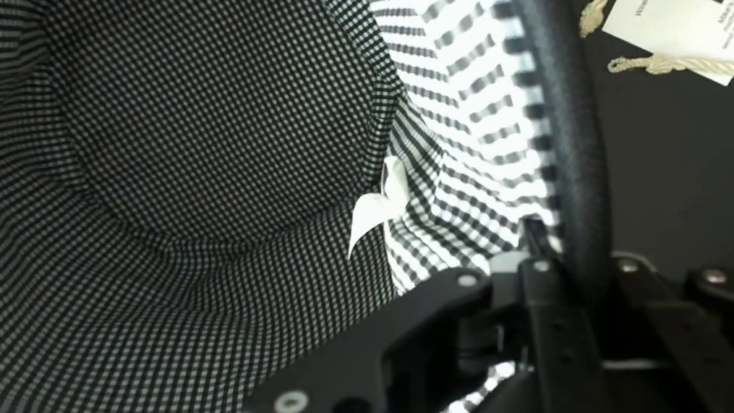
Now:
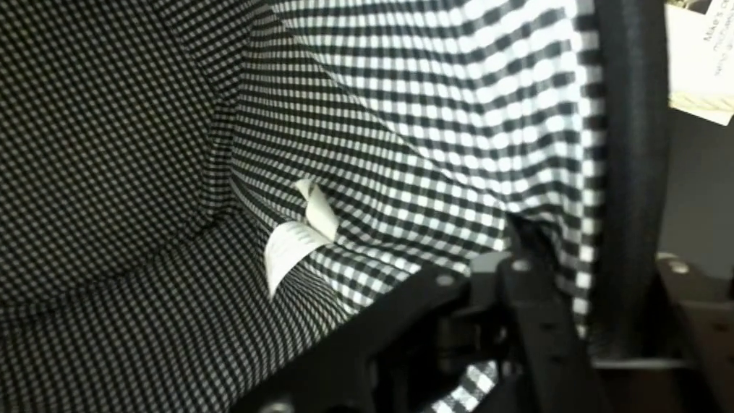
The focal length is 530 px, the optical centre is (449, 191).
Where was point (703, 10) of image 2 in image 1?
[720, 0]
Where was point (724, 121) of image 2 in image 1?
[725, 83]
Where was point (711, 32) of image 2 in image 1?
[723, 16]
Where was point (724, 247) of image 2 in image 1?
[716, 177]
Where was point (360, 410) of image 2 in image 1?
on the gripper
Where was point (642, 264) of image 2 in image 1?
moved
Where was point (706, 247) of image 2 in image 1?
[704, 177]
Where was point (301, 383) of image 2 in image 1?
on the gripper
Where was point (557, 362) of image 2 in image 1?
on the gripper
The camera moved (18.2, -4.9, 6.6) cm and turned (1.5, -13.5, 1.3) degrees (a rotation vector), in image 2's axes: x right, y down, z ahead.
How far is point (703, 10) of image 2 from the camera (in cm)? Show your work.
In image 1: (720, 0)
Lens distortion: small
With the camera's turn undone = (720, 0) rotated by (-1.5, 13.5, -1.3) degrees = (893, -24)
Shift in x = 893 - 703 = 190 px
Pixels from centre = 893 - 449 = 444 px
Depth = (focal length * move right - pixels from centre * move ahead) / shift = (530 * 18.2 - 444 * 6.6) / 190 = (9646 - 2930.4) / 190 = 6715.6 / 190 = 35.3 cm
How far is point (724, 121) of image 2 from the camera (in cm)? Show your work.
In image 1: (725, 83)
Lens distortion: small
With the camera's turn undone = (725, 83) rotated by (-1.5, 13.5, -1.3) degrees = (904, 71)
Shift in x = 904 - 724 = 180 px
Pixels from centre = 904 - 449 = 455 px
Depth = (focal length * move right - pixels from centre * move ahead) / shift = (530 * 18.2 - 455 * 6.6) / 180 = (9646 - 3003) / 180 = 6643 / 180 = 36.9 cm
